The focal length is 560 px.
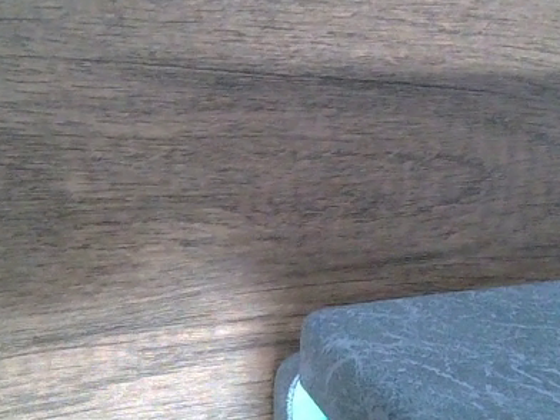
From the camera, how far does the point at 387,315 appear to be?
0.12 meters

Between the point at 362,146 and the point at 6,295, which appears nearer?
the point at 6,295

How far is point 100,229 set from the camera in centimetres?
13.7

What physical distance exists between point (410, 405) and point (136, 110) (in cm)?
9.6

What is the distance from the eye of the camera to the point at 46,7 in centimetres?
13.3

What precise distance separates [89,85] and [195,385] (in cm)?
8.0

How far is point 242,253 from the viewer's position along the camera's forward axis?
5.78 inches

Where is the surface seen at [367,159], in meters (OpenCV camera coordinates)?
(0.024, -0.014, 0.157)

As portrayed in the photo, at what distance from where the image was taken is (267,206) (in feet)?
0.49

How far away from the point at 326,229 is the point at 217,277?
0.107 feet

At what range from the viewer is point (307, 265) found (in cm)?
15.2

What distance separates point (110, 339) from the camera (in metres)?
0.14

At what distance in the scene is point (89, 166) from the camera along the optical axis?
0.446 feet

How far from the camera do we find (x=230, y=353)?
0.15 m

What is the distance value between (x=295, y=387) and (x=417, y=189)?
6.6cm

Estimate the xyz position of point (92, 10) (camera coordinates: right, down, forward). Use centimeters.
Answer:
(-4.5, -4.7, 13.6)

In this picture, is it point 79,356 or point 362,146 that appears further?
point 362,146

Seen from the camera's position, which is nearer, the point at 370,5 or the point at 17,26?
the point at 17,26

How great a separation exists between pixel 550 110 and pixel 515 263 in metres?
0.05

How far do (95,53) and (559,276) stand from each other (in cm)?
14.9

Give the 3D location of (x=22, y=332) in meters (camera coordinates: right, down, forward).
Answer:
(-0.063, 0.030, 0.131)
